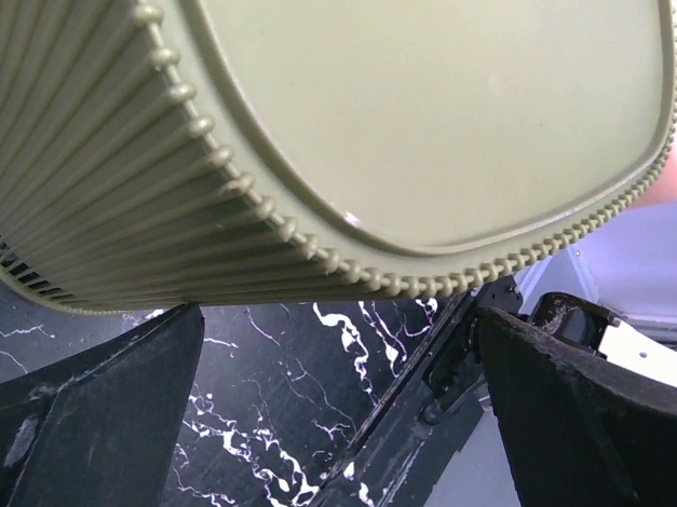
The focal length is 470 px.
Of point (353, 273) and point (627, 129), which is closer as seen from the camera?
point (353, 273)

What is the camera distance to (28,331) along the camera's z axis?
0.296 meters

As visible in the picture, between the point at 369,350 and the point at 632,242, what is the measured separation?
1.540 ft

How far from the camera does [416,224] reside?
86mm

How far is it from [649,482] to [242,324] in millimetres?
344

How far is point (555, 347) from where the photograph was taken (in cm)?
10.5

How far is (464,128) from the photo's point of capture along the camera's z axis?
0.096 m

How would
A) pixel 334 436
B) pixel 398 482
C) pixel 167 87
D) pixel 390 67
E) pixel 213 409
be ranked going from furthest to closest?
pixel 398 482
pixel 334 436
pixel 213 409
pixel 390 67
pixel 167 87

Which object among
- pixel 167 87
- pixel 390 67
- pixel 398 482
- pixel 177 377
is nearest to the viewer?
pixel 167 87

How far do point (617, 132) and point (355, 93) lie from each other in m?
0.105

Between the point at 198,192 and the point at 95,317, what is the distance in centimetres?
28.8

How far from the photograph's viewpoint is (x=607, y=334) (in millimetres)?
442

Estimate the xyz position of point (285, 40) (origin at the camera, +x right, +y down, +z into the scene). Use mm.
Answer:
(-8, -31, 69)

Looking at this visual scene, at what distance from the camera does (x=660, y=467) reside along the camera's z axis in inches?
2.48

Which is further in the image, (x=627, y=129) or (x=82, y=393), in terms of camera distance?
(x=627, y=129)

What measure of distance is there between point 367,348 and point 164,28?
0.428 m

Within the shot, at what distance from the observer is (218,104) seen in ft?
0.213

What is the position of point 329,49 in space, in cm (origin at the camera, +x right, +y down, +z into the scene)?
(-0.1, -3.2, 7.4)

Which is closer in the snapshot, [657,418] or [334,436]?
[657,418]

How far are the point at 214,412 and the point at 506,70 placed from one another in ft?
1.113

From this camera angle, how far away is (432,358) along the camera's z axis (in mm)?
525

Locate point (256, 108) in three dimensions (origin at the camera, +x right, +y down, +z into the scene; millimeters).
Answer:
(-11, -20, 65)

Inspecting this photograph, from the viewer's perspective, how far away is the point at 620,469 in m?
0.072
